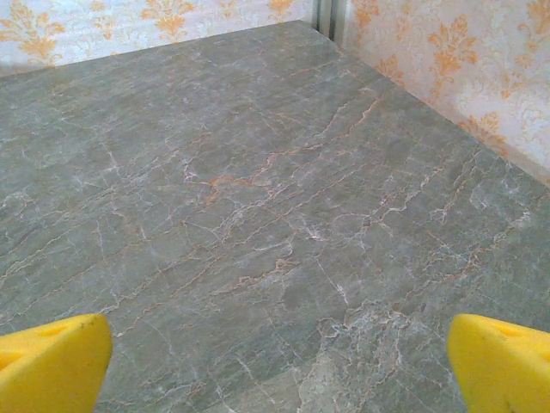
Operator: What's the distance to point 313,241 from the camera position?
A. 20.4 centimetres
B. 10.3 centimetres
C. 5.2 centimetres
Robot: A. 20.4 centimetres
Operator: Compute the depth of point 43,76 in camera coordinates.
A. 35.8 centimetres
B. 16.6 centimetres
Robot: A. 35.8 centimetres
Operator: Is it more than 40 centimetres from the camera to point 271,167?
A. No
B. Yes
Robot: A. No
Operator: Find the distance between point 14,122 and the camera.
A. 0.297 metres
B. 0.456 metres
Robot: A. 0.297 metres
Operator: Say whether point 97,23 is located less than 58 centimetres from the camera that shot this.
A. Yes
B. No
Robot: A. Yes
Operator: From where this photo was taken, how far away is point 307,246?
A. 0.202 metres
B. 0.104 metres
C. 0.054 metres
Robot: A. 0.202 metres
